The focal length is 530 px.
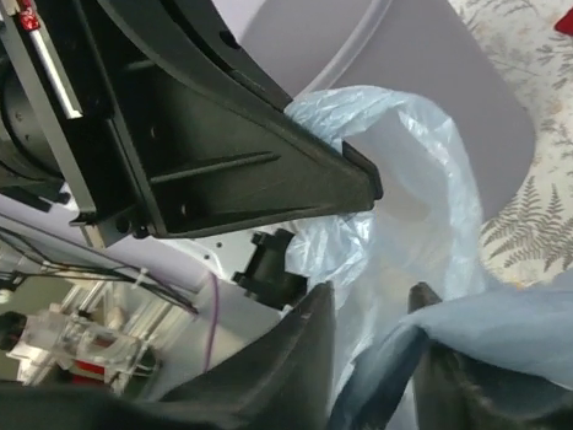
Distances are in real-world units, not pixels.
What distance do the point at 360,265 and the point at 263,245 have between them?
413 mm

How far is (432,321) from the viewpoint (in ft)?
0.324

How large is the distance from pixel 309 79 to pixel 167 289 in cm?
51.6

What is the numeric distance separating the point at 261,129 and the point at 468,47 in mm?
355

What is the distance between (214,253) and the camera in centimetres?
58.7

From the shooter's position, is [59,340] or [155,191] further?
[59,340]

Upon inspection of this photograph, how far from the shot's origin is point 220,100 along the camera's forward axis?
0.589 feet

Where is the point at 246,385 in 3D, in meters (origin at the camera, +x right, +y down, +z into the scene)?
(-0.005, 0.024, 0.076)

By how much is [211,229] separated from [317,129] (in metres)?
0.055

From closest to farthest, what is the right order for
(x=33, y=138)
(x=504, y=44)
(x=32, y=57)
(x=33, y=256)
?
(x=32, y=57) → (x=33, y=138) → (x=504, y=44) → (x=33, y=256)

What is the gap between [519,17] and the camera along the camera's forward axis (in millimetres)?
657

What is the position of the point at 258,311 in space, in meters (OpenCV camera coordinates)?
(-0.040, 0.147, 0.826)

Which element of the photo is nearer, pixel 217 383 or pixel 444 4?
pixel 217 383

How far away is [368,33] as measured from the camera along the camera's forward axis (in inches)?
15.19

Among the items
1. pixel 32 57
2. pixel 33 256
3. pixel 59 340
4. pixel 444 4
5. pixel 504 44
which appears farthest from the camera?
pixel 59 340

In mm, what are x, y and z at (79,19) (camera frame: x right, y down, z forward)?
(-65, -62, 182)

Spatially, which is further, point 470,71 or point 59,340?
point 59,340

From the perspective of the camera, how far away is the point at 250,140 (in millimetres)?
186

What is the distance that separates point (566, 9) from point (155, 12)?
1.947 feet

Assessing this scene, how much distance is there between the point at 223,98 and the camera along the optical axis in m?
0.179

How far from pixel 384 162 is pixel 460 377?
4.86 inches

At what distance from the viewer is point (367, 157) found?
0.192m

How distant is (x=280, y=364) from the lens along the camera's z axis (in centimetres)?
8.6
